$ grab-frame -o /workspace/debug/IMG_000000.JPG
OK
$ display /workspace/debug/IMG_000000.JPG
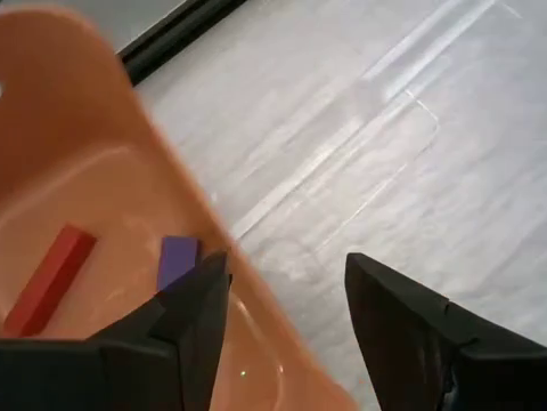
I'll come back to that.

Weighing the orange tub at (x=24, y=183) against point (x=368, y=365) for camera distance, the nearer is point (x=368, y=365).
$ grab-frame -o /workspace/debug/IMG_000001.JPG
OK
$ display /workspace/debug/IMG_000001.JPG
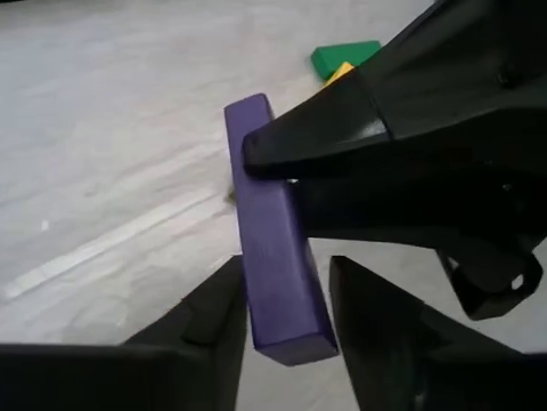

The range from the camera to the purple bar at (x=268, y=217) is 9.6 centimeters.
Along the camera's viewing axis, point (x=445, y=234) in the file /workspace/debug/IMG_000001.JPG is 12.5 centimeters out.
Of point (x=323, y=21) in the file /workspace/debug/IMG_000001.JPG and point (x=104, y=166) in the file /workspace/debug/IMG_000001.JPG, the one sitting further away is point (x=323, y=21) in the file /workspace/debug/IMG_000001.JPG.
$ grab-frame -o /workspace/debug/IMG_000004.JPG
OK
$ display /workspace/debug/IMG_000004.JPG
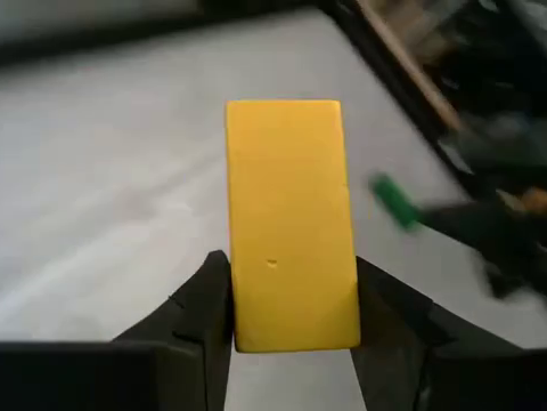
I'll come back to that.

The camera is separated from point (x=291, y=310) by 8.5 centimeters.
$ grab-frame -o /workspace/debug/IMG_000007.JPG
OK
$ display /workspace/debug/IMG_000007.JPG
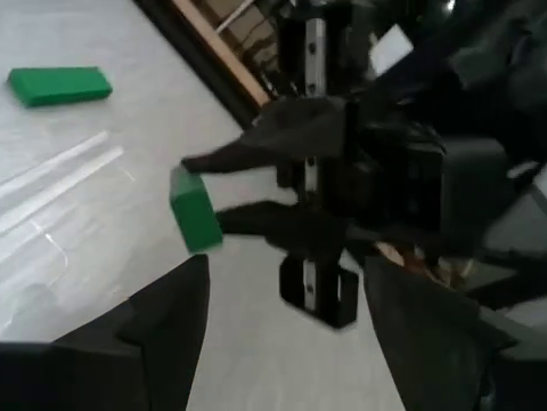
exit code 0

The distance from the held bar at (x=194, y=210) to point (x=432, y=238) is 11.9 centimeters.
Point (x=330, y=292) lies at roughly 22.7 centimeters from the camera.
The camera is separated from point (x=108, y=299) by 27.0 centimeters.
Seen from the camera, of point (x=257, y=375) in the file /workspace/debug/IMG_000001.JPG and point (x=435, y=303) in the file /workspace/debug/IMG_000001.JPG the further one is point (x=435, y=303) in the file /workspace/debug/IMG_000001.JPG.
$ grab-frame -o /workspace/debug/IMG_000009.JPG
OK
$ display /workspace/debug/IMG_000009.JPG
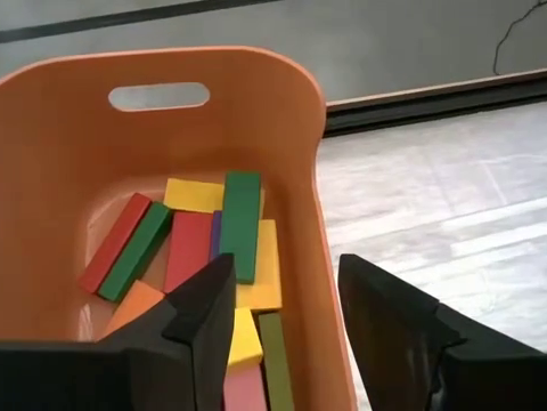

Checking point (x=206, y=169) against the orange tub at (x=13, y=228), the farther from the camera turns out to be point (x=206, y=169).
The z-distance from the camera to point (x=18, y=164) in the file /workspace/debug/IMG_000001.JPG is 23.5 centimeters.
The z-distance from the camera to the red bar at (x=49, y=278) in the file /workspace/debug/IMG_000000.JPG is 23.4 centimeters.
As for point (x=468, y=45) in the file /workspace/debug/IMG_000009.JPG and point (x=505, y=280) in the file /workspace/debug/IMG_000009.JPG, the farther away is point (x=468, y=45) in the file /workspace/debug/IMG_000009.JPG.
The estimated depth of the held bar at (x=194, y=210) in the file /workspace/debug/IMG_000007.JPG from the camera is 14.2 centimeters.
